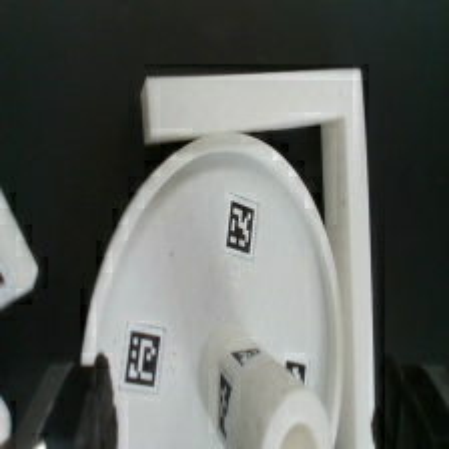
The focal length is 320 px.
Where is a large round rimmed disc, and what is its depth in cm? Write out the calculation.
Pixel: (225, 229)
Edges: (92, 297), (336, 285)
Size in the image = √((336 - 92)² + (297 - 285)²) = 244 px
Physical size ≈ 18.1 cm
Depth = focal length × physical size / size in the image = 320 × 18.1 / 244 = 23.7 cm
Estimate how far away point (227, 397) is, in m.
0.19
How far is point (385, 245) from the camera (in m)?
0.30
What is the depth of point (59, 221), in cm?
20.1
